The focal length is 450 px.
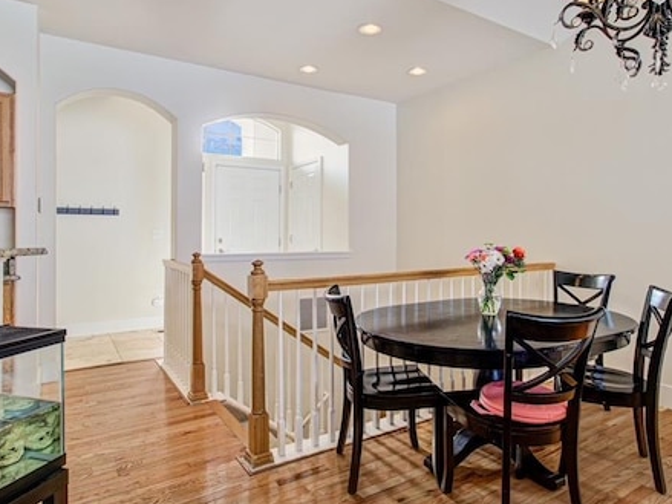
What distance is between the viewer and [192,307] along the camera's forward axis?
11.7 ft

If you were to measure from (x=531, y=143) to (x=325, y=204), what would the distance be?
9.10 feet

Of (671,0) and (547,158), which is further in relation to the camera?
(547,158)

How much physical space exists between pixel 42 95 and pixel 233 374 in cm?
299

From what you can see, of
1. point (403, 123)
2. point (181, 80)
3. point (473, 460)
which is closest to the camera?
point (473, 460)

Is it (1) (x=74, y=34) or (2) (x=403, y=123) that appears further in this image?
(2) (x=403, y=123)

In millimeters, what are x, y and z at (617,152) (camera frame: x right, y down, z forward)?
(2258, -801, 3548)

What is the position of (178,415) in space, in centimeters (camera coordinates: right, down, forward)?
(-111, 115, 318)

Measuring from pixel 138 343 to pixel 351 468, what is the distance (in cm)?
375

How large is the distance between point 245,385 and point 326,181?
2.87 meters

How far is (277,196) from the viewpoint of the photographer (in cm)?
672

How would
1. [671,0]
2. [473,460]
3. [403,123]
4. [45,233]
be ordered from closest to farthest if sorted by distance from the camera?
[671,0], [473,460], [45,233], [403,123]

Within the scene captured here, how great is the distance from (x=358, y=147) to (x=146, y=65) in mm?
2578

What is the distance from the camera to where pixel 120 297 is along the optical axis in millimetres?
5761

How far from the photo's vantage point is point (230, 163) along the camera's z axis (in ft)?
20.5

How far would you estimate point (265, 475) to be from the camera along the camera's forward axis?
7.87 feet

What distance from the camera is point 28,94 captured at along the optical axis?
3283mm

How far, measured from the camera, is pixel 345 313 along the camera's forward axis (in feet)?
7.04

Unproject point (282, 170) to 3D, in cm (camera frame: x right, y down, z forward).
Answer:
(-81, -124, 672)

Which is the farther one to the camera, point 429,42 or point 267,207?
point 267,207

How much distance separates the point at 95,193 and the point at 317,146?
2.93m

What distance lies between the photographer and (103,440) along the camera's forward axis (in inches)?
111

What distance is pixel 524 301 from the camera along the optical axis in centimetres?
324
